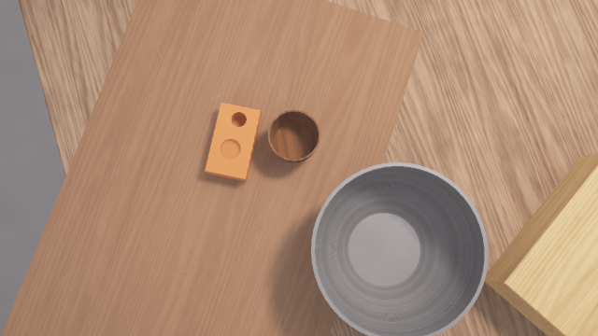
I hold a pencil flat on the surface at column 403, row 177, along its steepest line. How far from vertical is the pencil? 21°
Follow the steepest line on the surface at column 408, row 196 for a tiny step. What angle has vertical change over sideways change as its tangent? 47°
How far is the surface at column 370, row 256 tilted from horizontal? 0°
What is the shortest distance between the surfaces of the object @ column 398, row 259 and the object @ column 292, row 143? 1.6 in
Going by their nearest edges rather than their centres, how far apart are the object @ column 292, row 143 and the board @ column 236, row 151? 0.5 in
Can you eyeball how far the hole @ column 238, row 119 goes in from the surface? 0.6 in
